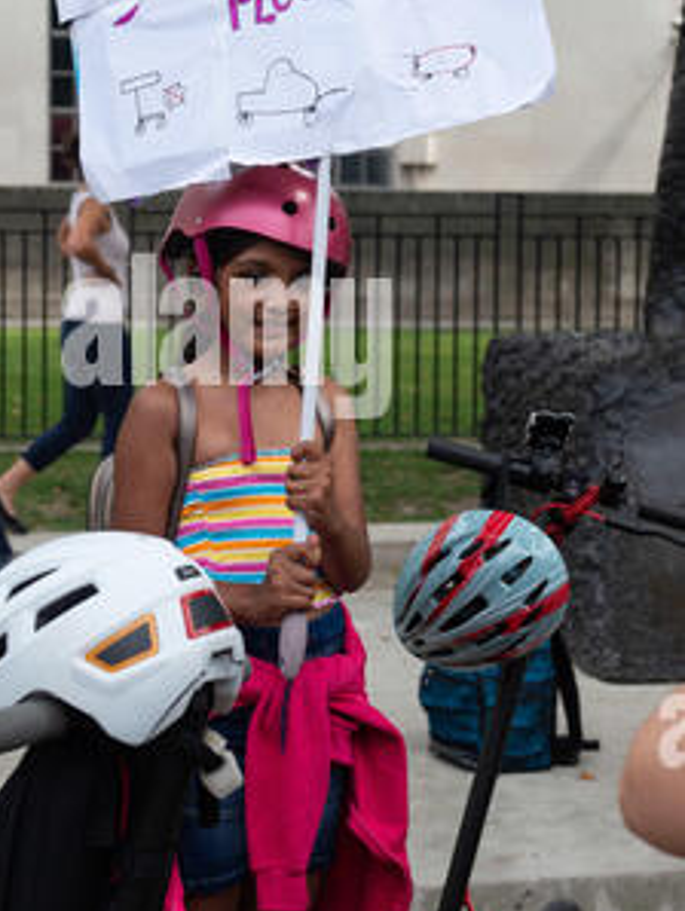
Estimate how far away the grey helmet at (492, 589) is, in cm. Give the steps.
Edge pixels: (394, 592), (570, 592)
Real size ≈ 24.6 cm
Apparent size = 570 − 394 = 176 px
Focal length ≈ 1860 px
Depth = focal length × real size ÷ apparent size = 1860 × 24.6 ÷ 176 = 260.0 cm
